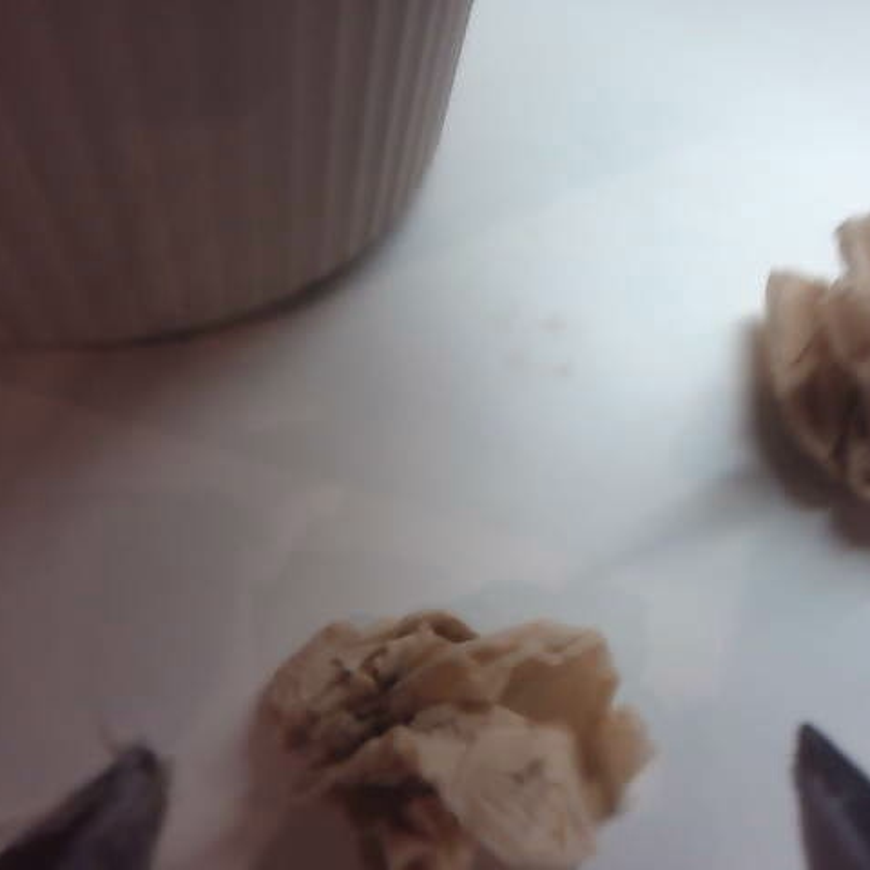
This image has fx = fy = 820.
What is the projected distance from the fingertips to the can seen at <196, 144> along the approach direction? 8.1 cm.
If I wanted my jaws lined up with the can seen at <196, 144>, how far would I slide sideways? 5.2 cm to the left.
